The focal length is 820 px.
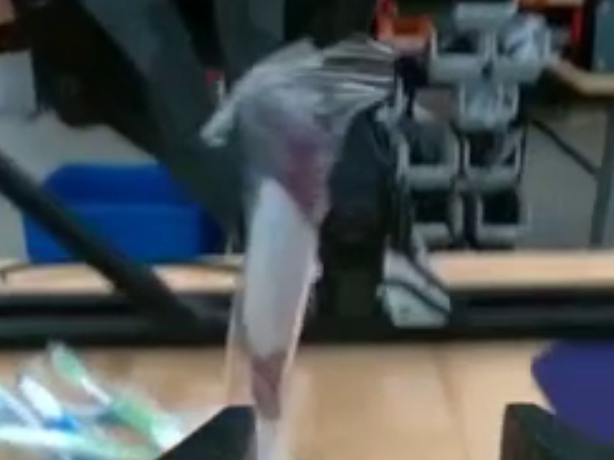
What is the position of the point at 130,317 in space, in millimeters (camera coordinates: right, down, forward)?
(-143, 71, 652)

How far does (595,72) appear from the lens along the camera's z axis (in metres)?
2.125

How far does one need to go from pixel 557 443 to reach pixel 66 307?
62.6 cm

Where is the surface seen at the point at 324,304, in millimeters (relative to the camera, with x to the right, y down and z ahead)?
(14, 60, 649)

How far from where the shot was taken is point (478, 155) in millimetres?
2253

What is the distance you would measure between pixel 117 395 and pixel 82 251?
0.116 meters

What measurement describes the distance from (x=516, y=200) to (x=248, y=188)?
88.52 inches

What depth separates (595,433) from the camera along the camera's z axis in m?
0.537

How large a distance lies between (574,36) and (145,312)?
1.870 metres

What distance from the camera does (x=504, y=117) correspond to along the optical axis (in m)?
2.177

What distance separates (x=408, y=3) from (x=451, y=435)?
1.222 feet

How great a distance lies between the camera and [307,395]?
1.903ft

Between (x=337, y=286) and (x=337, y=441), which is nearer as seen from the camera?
(x=337, y=441)

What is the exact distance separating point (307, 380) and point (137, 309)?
0.506 ft

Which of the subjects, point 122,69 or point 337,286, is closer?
point 122,69

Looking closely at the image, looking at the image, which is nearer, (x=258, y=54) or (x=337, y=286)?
(x=258, y=54)

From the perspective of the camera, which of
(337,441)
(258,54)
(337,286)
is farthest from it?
(337,286)

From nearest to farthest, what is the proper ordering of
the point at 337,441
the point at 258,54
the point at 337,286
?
the point at 258,54
the point at 337,441
the point at 337,286

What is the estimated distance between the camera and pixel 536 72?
2137mm

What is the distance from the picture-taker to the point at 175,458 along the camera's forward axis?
8.4 centimetres

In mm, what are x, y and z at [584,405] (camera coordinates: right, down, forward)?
(196, 124, 569)

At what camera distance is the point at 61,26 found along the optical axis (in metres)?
0.175

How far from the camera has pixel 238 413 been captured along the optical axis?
3.93 inches
